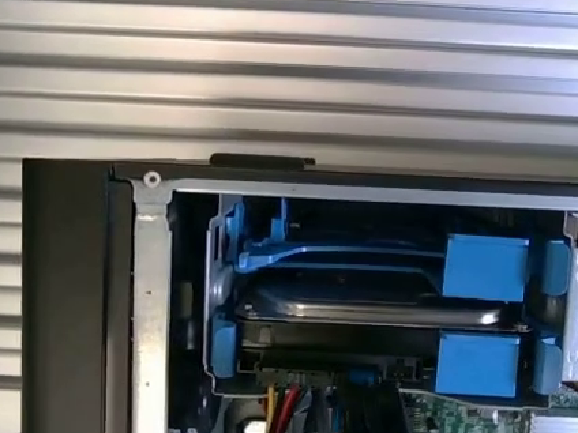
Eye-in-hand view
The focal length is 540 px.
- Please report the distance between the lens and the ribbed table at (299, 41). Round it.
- 13 in
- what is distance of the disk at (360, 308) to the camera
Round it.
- 7 in
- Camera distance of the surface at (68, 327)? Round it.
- 7 in
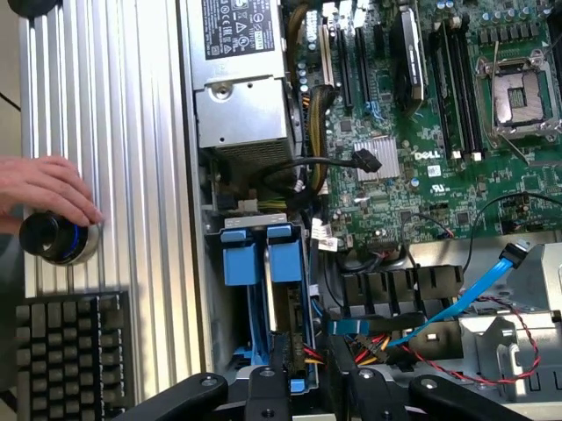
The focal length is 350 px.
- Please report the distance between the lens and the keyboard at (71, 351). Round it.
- 15 in
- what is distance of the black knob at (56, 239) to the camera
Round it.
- 15 in
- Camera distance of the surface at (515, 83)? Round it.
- 15 in
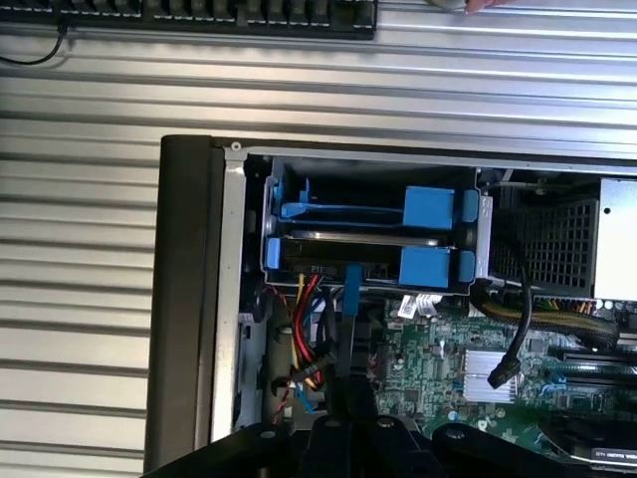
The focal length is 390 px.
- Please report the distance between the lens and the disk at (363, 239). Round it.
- 9 in
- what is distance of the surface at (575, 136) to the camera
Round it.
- 15 in
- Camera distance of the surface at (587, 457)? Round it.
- 11 in
